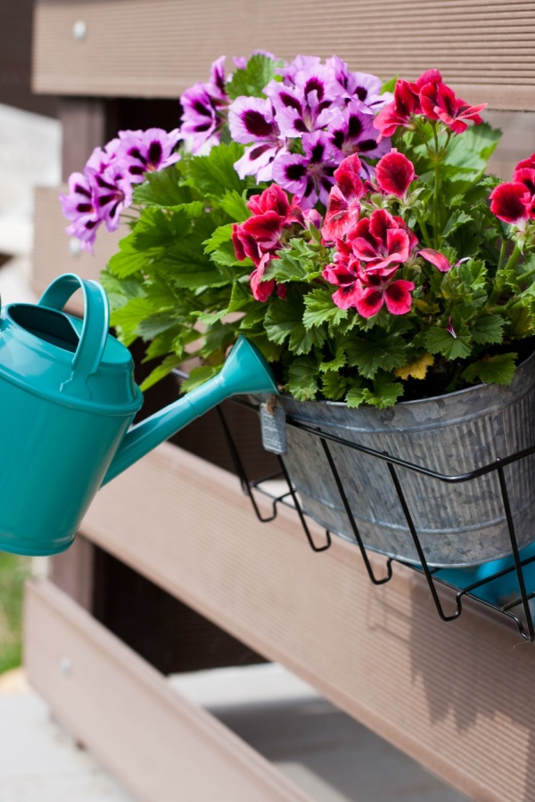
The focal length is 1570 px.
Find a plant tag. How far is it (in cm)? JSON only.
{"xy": [273, 428], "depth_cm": 145.2}
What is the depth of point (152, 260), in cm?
148.8
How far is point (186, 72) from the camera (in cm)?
207.1
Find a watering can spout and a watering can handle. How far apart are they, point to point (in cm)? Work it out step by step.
Watering can spout: pixel (195, 405), depth ≈ 143.9 cm
Watering can handle: pixel (89, 323), depth ≈ 136.0 cm
Difference in the image plane ≈ 11.3 cm
Depth difference = 143.9 - 136.0 = 7.9 cm
Straight-line distance = sqrt(difference in the image plane^2 + depth difference^2) = sqrt(11.3^2 + 7.9^2) = 13.8 cm
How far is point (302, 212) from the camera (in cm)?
134.4
